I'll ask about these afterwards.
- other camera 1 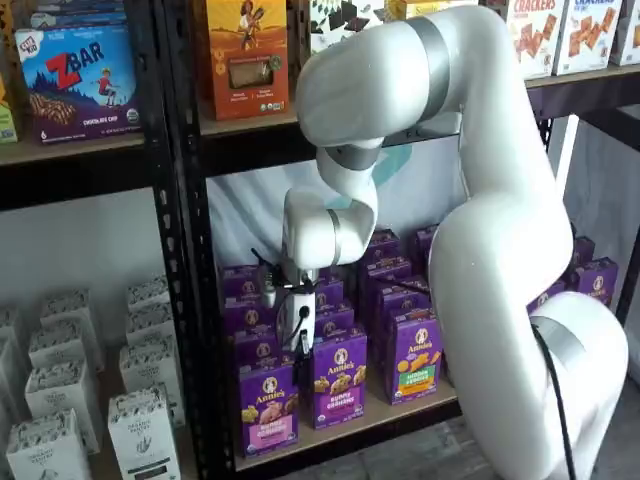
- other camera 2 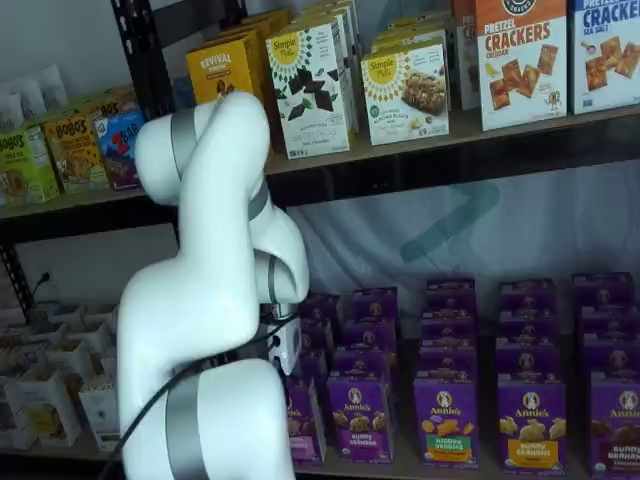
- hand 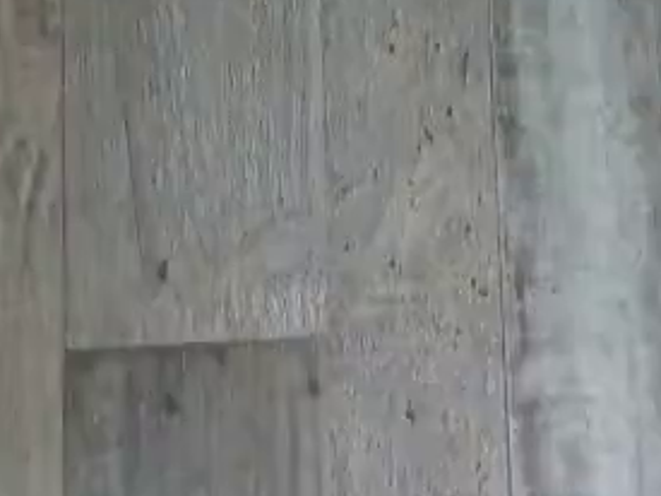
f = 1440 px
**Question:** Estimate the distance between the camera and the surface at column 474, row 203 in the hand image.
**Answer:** 0.470 metres

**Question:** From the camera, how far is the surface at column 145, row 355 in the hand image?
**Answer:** 0.482 metres

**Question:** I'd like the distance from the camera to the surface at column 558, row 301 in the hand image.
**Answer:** 0.463 metres

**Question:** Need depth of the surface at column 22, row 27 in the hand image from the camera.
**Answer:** 0.497 metres

